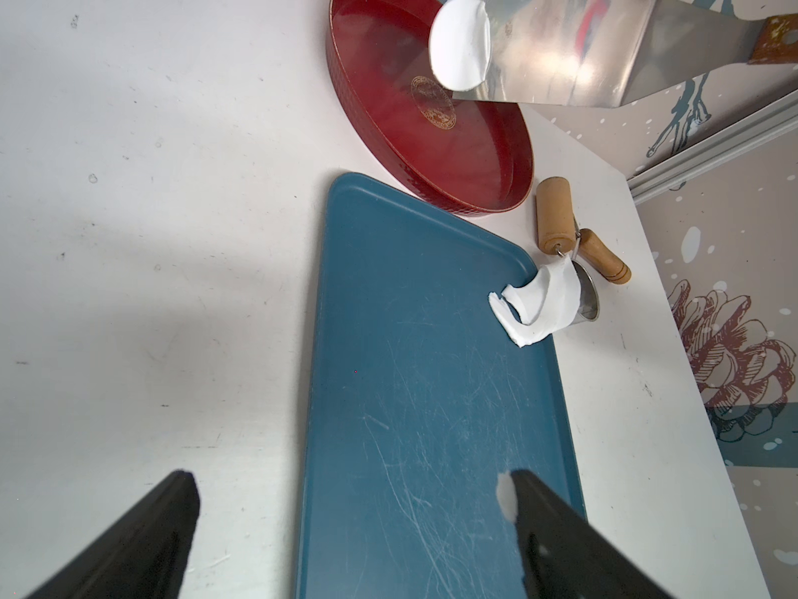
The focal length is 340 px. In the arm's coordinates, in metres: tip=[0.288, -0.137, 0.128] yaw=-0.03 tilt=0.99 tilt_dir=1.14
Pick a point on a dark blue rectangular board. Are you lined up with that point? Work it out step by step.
Dark blue rectangular board: pixel (439, 408)
Spot straight below the gripper: (248, 466)
Error right in the image ≈ 0.138 m
Error up in the image ≈ 0.035 m
Image right, in the arm's axes = (cos(yaw), sin(yaw)) = (cos(-0.03), sin(-0.03)) = (1.000, -0.030)
Image up, in the arm's axes = (-sin(yaw), cos(yaw)) = (0.030, 1.000)
Move = error right * image right + error up * image up = 0.138 * (1.000, -0.030) + 0.035 * (0.030, 1.000) = (0.139, 0.031) m
Target = tip + move = (0.288, -0.137) + (0.139, 0.031) = (0.427, -0.106) m
Length of the move = sqrt(0.139^2 + 0.031^2) = 0.142 m
Lined up (within 0.02 m)? 0.142 >= 0.02, so no
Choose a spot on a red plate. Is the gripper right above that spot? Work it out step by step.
Red plate: pixel (456, 148)
Spot straight below the gripper: (248, 466)
Error right in the image ≈ 0.202 m
Error up in the image ≈ 0.313 m
Image right, in the arm's axes = (cos(yaw), sin(yaw)) = (cos(-0.03), sin(-0.03)) = (1.000, -0.030)
Image up, in the arm's axes = (-sin(yaw), cos(yaw)) = (0.030, 1.000)
Move = error right * image right + error up * image up = 0.202 * (1.000, -0.030) + 0.313 * (0.030, 1.000) = (0.211, 0.307) m
Target = tip + move = (0.288, -0.137) + (0.211, 0.307) = (0.499, 0.170) m
Length of the move = sqrt(0.211^2 + 0.307^2) = 0.373 m
Lined up (within 0.02 m)? 0.373 >= 0.02, so no
